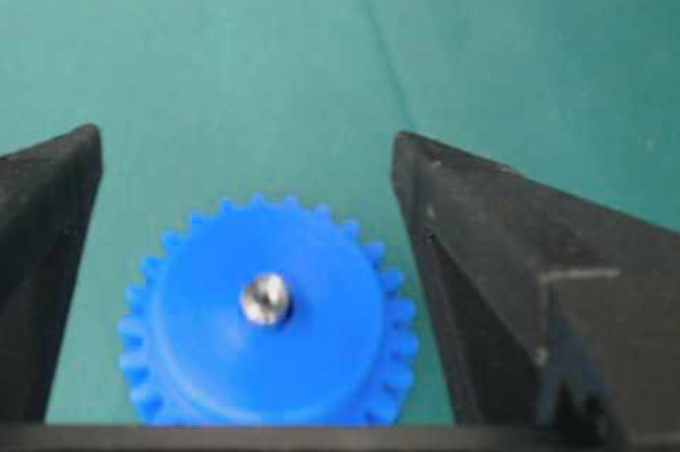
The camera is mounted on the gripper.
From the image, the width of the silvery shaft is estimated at 1.2 cm.
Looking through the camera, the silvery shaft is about 23.0 cm away.
